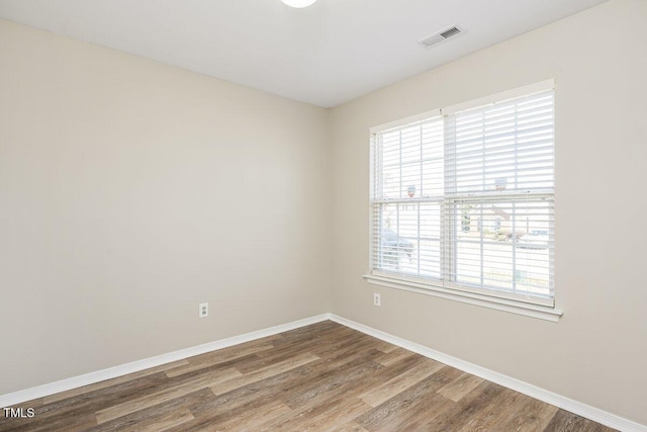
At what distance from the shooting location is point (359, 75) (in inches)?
121

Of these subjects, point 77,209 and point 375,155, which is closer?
point 77,209

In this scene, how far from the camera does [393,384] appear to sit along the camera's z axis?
248cm

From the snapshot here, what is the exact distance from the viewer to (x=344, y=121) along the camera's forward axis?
3.87 meters

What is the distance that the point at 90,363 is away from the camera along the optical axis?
2.50m

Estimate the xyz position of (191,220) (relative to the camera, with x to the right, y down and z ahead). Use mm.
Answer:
(-1180, 36, 3004)

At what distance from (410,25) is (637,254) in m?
1.98

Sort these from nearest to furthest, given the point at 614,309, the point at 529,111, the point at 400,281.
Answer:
1. the point at 614,309
2. the point at 529,111
3. the point at 400,281

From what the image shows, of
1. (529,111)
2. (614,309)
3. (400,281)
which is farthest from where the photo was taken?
(400,281)

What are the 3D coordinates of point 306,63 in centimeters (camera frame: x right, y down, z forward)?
(-14, -129, 284)

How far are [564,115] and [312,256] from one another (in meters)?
2.67

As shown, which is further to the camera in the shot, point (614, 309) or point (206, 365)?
point (206, 365)

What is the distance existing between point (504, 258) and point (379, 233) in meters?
1.29

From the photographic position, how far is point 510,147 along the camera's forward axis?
2482 mm

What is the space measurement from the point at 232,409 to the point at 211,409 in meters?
0.13

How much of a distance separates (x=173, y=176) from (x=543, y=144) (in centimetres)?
288

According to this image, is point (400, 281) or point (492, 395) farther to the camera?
point (400, 281)

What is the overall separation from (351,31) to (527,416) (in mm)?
2772

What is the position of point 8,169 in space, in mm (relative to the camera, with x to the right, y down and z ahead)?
(-2088, -308, 2227)

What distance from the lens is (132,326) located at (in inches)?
106

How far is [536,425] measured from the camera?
6.58 ft

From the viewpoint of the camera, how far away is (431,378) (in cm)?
257

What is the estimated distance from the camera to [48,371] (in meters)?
2.34
